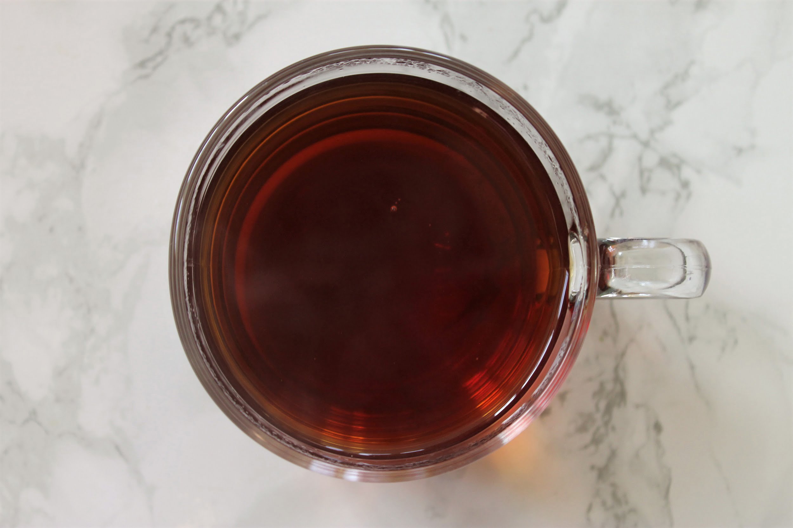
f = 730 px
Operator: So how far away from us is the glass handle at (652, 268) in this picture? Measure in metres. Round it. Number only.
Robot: 0.15
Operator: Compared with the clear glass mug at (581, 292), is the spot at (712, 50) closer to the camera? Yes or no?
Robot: No.
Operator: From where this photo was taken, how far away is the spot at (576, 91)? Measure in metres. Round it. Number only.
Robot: 0.19
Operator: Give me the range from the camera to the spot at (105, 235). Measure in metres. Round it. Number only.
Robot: 0.19
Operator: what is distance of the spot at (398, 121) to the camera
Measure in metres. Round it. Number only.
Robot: 0.17
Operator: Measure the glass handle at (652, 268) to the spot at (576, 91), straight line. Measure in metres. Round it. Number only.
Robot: 0.06
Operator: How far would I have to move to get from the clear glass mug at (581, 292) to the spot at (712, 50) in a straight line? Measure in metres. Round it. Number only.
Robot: 0.08
